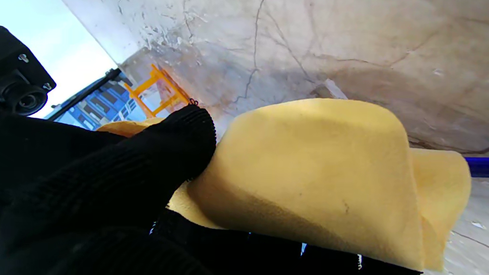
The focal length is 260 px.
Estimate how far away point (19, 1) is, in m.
0.913
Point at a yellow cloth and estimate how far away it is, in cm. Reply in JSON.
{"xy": [316, 179], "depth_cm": 7.3}
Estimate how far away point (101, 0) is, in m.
0.329
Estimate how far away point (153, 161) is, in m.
0.069
